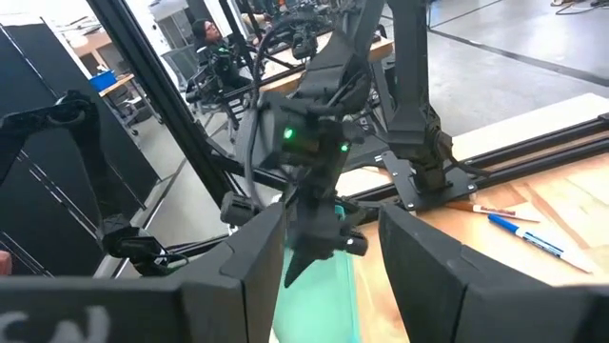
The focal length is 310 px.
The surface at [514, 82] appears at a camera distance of 242.0 centimetres.
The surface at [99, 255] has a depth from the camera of 254.0 centimetres.
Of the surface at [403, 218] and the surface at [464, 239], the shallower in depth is the surface at [403, 218].
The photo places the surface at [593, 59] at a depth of 224.8 centimetres.
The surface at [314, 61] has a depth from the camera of 36.6 centimetres.
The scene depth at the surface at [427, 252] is 7.2 centimetres.
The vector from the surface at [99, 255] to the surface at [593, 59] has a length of 409.7 centimetres.
